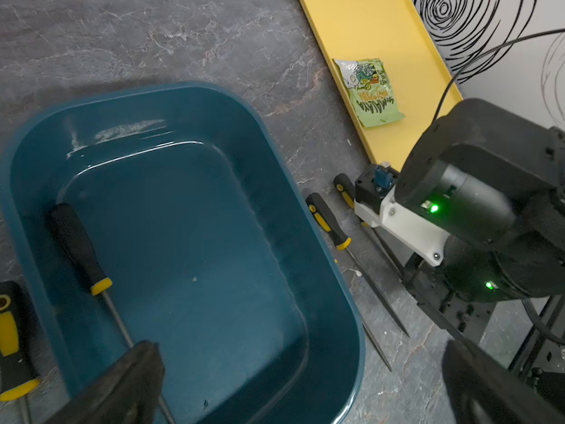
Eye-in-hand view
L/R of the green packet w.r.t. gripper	right
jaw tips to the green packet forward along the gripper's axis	38.5cm
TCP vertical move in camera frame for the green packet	up
